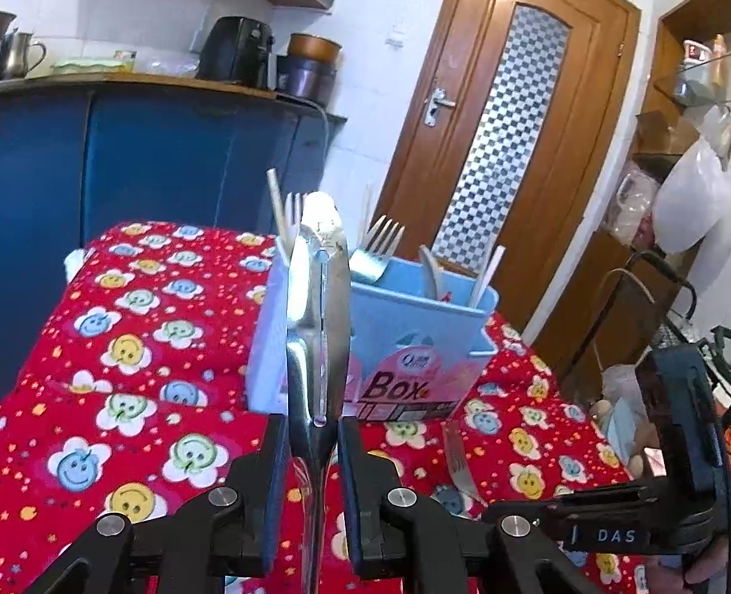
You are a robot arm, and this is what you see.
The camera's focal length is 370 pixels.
**Say the depth of the surface at (x=459, y=145). In mm, please. Roughly is fine. Return JSON.**
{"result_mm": 1457}

**At what distance from the camera does the surface at (x=106, y=455) appear, in mm? Roughly is fine. Return JSON.**
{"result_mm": 162}

**Quick one: the surface at (x=197, y=34) or the surface at (x=538, y=421), which is farther out from the camera? Return JSON.**
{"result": "surface at (x=197, y=34)"}

